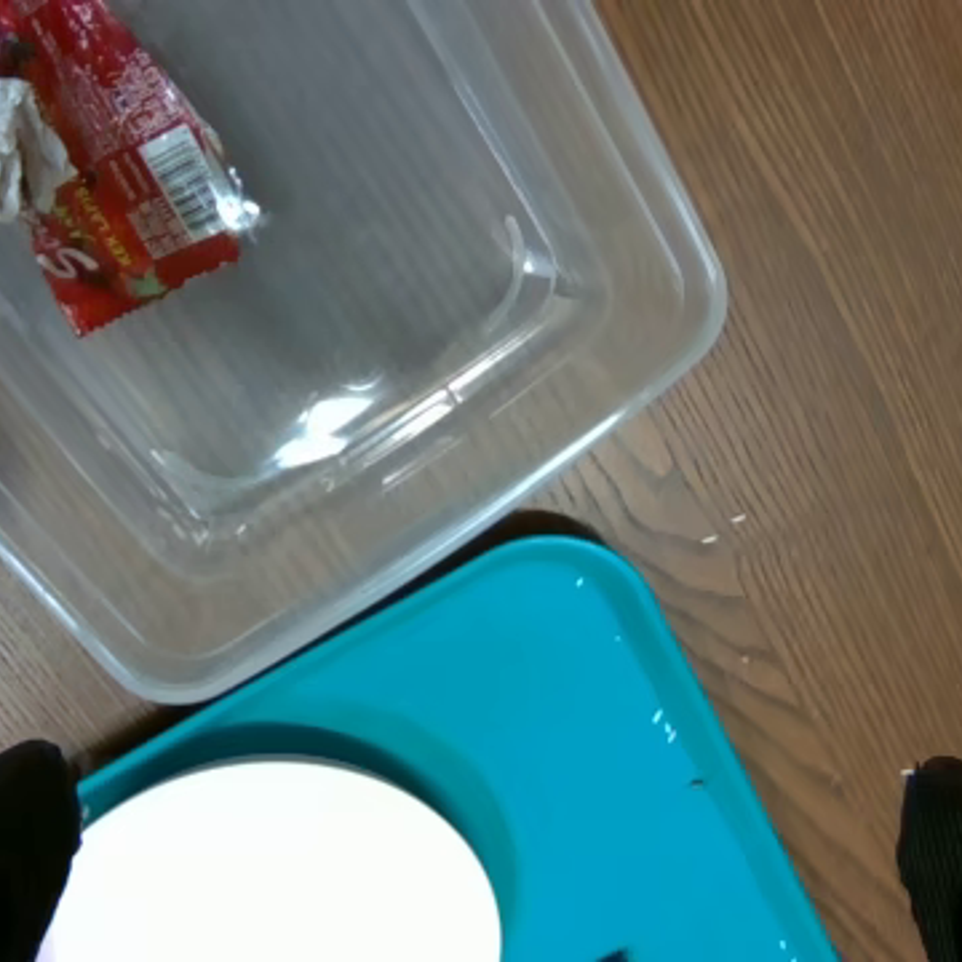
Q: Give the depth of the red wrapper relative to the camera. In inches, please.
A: 10 inches
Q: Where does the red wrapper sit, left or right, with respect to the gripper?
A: left
